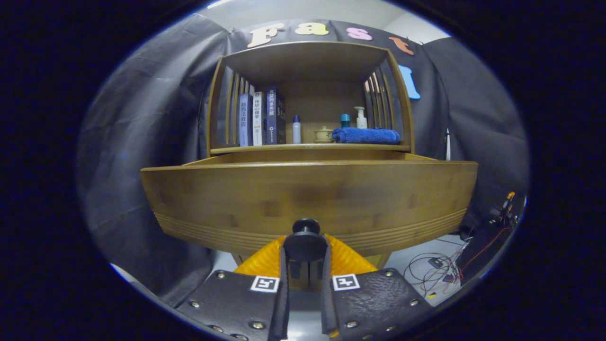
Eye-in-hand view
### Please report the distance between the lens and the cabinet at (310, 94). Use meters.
About 0.626m.

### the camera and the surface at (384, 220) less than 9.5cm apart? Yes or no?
No

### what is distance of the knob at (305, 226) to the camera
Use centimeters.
Approximately 14.6cm.

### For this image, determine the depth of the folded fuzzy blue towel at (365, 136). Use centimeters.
It's 37.5cm away.

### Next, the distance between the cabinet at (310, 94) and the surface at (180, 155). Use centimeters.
Estimated: 69.4cm.

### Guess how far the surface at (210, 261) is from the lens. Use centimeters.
65.6cm from the camera.

